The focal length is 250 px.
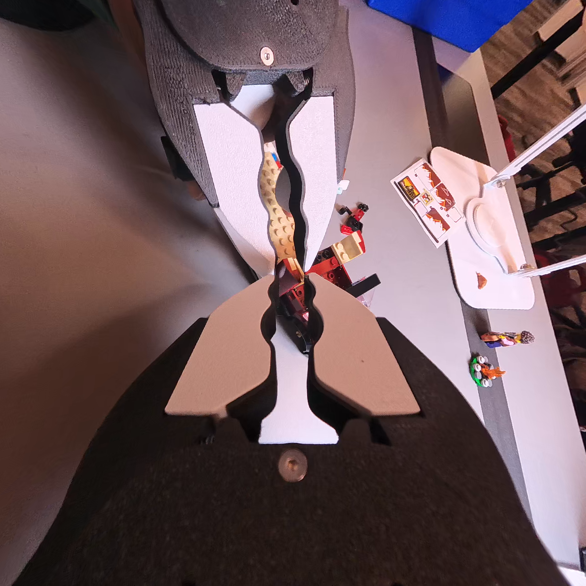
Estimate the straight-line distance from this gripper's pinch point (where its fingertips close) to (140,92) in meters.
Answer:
0.20

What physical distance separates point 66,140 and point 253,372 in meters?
0.21

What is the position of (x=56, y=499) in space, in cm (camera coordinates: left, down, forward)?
(12.1, 10.5, 12.5)

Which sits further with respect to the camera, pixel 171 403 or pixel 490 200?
pixel 490 200

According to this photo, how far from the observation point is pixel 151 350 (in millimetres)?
157

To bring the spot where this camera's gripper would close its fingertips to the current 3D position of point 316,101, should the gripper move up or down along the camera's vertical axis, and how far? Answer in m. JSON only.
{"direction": "up", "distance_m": 0.085}

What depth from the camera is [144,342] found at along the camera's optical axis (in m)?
0.16

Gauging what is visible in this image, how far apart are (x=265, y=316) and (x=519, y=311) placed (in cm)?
39.8

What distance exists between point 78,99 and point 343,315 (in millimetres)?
238

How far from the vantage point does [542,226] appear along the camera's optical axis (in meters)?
2.14

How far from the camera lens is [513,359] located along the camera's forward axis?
0.30 metres

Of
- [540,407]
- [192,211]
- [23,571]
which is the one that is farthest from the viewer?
[540,407]

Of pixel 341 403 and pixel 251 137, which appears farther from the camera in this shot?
pixel 251 137

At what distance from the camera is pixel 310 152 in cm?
12.7

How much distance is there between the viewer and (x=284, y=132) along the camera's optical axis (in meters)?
0.12

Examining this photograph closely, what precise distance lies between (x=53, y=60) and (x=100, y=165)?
0.08 m

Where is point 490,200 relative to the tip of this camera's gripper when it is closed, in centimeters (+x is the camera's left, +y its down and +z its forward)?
(-28.5, -12.5, 21.1)

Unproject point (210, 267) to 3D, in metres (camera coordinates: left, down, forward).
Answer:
(0.062, -0.019, 0.184)

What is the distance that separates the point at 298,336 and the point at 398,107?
0.35m

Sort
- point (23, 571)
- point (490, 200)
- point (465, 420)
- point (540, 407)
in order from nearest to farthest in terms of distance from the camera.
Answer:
1. point (23, 571)
2. point (465, 420)
3. point (540, 407)
4. point (490, 200)

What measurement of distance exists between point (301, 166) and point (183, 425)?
123 millimetres

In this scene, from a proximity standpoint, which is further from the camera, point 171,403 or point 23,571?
point 171,403

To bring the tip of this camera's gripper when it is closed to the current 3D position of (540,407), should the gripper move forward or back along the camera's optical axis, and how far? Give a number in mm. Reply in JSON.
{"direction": "forward", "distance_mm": 160}

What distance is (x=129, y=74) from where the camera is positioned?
0.632 feet

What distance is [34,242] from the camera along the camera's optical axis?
14.6 centimetres

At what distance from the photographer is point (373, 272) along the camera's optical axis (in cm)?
24.6

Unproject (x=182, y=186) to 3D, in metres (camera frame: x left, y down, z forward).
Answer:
(0.085, -0.082, 0.189)
